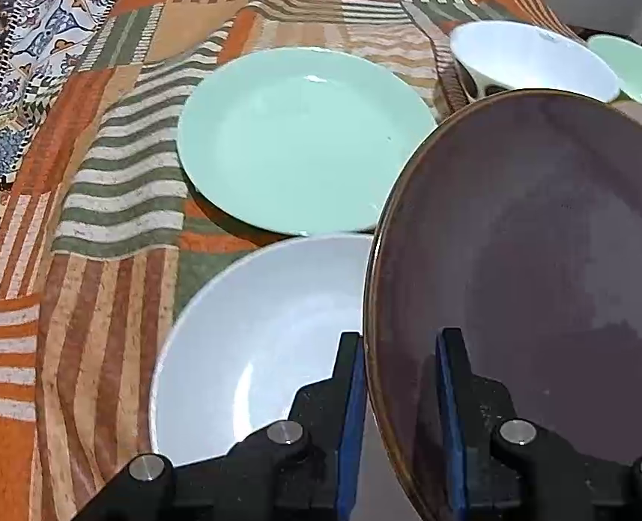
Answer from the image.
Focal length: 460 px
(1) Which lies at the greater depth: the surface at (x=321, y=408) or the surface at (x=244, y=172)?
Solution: the surface at (x=244, y=172)
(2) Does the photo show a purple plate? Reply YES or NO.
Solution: YES
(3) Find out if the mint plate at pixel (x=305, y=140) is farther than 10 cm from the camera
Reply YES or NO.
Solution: YES
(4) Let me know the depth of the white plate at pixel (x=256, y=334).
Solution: approx. 23 cm
